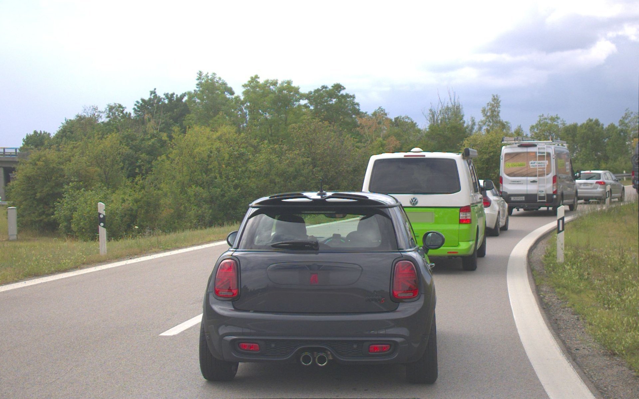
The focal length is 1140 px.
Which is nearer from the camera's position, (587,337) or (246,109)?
(587,337)

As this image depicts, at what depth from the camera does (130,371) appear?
9.08 meters

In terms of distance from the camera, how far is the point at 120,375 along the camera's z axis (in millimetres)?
8766

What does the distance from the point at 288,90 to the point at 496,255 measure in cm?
4182

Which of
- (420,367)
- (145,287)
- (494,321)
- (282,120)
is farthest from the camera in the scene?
(282,120)

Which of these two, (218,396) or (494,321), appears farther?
(494,321)

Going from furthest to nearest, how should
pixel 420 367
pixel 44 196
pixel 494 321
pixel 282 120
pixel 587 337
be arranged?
pixel 282 120 > pixel 44 196 > pixel 494 321 > pixel 587 337 > pixel 420 367

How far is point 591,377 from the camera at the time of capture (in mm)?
8798

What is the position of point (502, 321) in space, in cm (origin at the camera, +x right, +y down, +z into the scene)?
(199, 135, 1227)

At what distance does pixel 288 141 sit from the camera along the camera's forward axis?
61.6 m

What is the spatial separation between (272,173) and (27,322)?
130 feet

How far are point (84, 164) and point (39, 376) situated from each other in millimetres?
40199

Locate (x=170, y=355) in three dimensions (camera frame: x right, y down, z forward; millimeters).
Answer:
(-1289, 1394, 9985)

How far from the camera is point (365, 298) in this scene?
7824 mm

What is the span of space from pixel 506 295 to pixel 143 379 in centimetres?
738

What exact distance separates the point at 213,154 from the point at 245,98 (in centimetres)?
1460

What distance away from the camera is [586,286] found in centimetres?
1514

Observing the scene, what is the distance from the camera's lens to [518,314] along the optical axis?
1280 cm

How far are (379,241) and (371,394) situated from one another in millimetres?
1120

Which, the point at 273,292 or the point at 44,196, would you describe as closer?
the point at 273,292

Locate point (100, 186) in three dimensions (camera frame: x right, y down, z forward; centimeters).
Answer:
(-963, -41, 5059)

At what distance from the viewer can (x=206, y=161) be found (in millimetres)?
47851

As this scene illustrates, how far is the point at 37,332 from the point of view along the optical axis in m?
11.3
